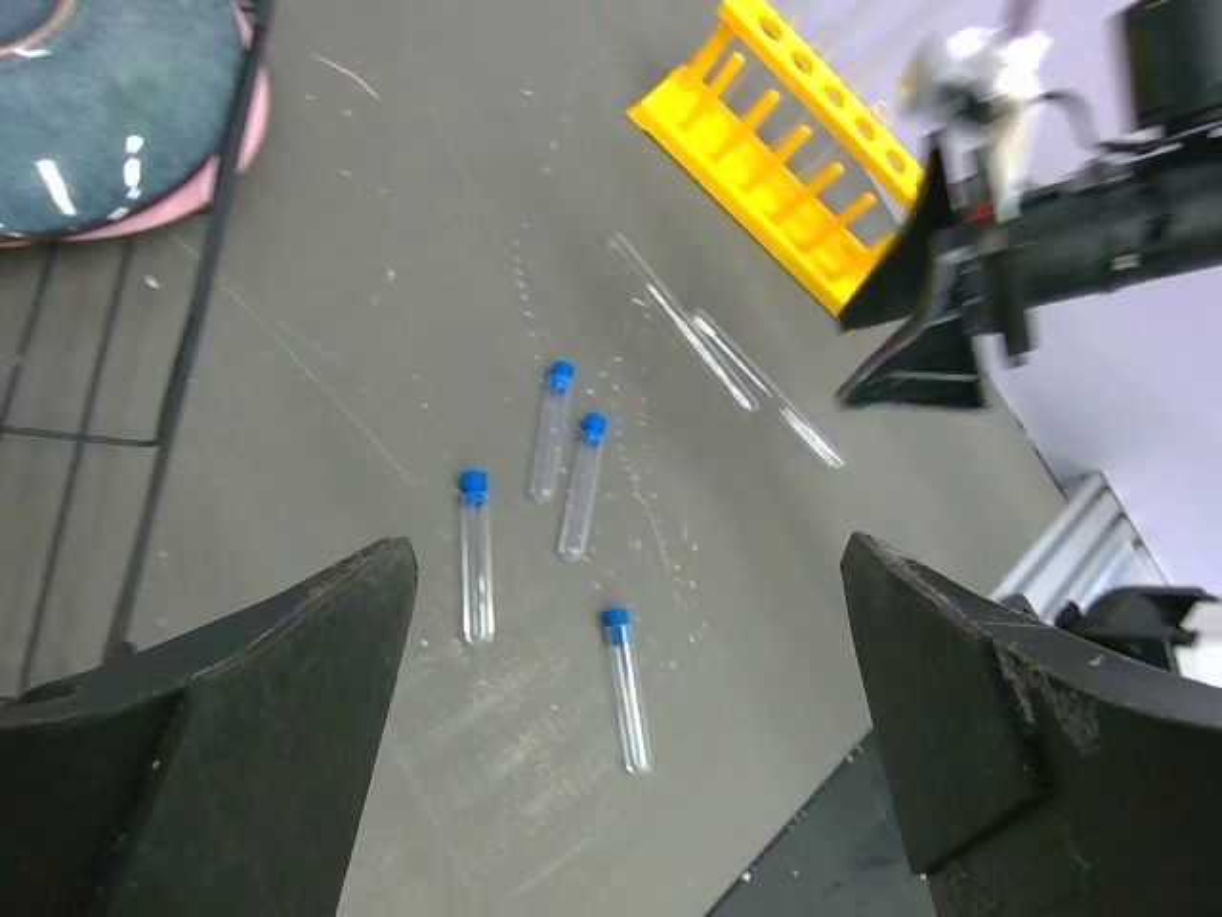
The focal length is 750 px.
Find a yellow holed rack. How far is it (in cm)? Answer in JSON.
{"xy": [715, 142], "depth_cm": 56.3}
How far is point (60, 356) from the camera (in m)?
0.316
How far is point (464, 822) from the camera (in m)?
0.335
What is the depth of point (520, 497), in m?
0.402
